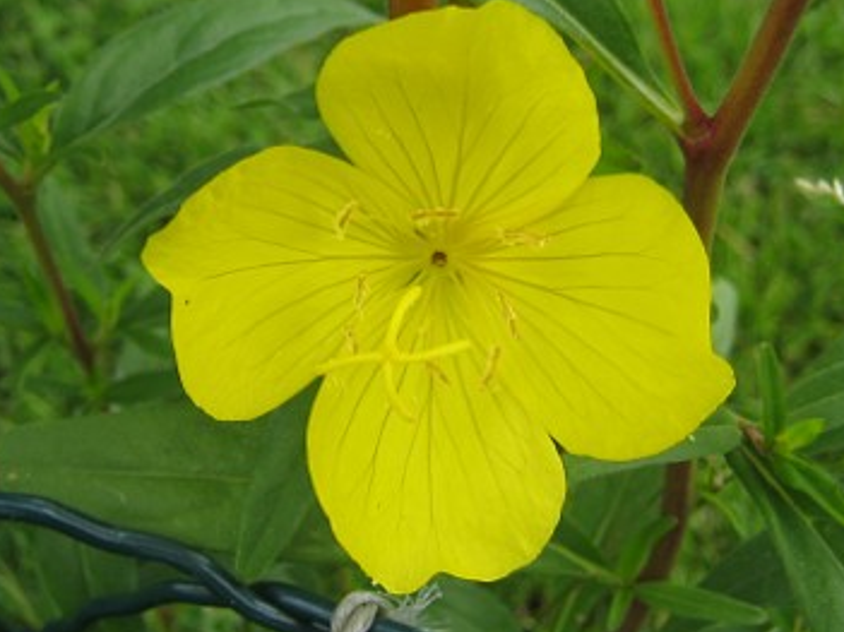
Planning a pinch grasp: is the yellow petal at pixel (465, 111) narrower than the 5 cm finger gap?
yes
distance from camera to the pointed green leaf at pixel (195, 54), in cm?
32.4
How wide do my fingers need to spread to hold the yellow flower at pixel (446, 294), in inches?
2.3
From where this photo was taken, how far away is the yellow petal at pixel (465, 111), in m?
0.253
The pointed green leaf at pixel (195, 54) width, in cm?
1.1
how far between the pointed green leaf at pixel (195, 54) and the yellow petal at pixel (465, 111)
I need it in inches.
3.1
